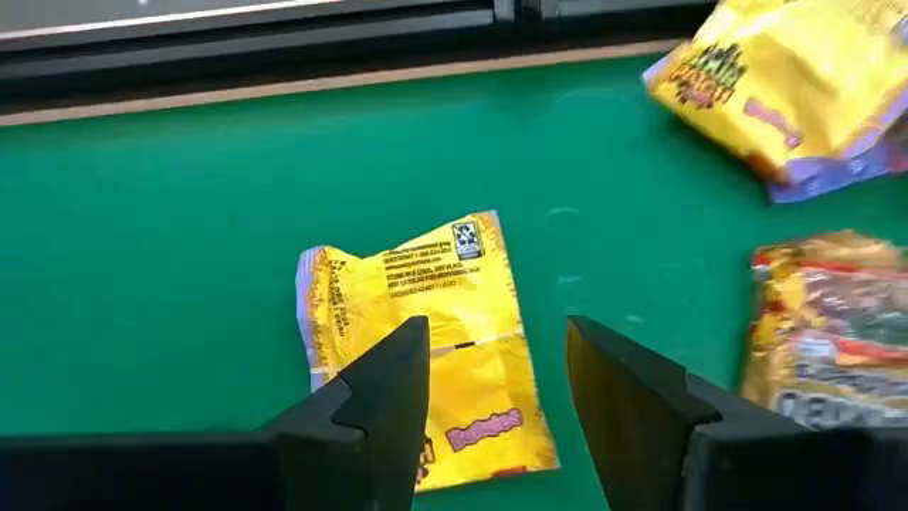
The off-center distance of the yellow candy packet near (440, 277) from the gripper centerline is 0.7 inches to the left.
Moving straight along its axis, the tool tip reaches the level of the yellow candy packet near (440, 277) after 2.0 inches.
